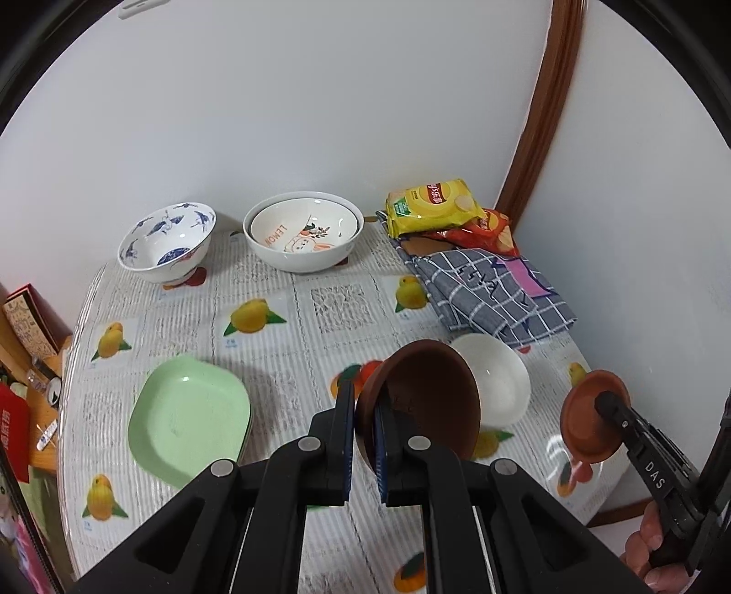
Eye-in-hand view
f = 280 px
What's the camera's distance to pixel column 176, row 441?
24.4 centimeters, roughly.

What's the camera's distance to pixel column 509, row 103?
43.2 centimeters, roughly.

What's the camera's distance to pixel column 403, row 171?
53.0 centimeters, roughly.

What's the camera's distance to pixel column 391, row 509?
24.7 centimeters, roughly.

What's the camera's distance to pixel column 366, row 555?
21.1 centimeters, roughly.

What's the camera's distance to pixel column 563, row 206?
50.3 centimeters, roughly.

